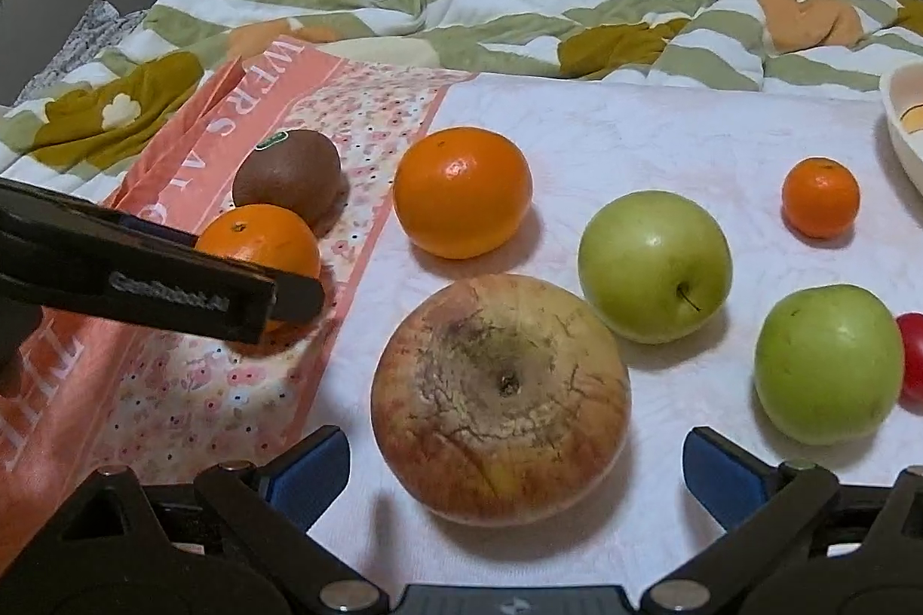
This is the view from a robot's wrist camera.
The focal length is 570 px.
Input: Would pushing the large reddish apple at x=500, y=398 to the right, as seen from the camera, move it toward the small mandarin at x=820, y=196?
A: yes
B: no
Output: A
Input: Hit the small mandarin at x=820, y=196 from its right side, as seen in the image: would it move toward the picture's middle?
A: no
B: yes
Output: B
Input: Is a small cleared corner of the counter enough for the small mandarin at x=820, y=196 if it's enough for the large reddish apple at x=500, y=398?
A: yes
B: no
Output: A
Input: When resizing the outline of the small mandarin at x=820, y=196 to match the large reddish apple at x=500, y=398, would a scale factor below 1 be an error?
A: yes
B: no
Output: A
